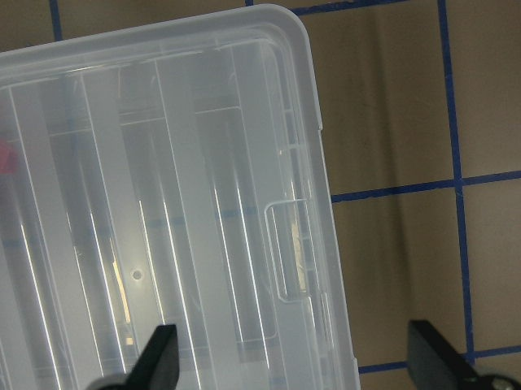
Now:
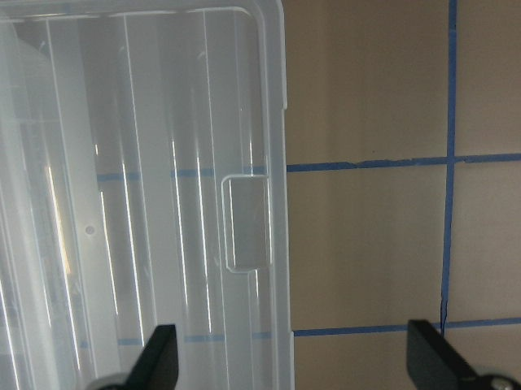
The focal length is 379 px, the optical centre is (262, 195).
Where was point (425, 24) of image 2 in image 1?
out of view
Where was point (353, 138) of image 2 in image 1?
out of view
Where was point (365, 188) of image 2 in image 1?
out of view
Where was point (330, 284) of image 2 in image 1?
out of view
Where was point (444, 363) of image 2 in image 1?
on the gripper
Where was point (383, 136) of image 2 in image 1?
out of view
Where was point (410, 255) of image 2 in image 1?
out of view
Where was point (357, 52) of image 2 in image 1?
out of view
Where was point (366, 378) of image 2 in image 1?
out of view
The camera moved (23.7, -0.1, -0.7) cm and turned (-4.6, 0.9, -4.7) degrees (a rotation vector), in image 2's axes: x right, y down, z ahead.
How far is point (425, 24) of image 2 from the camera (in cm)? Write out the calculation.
Match in image 1: out of view, so can't triangulate
Depth: about 46.5 cm
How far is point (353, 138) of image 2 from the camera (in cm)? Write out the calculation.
Match in image 1: out of view, so can't triangulate
Depth: about 49.1 cm
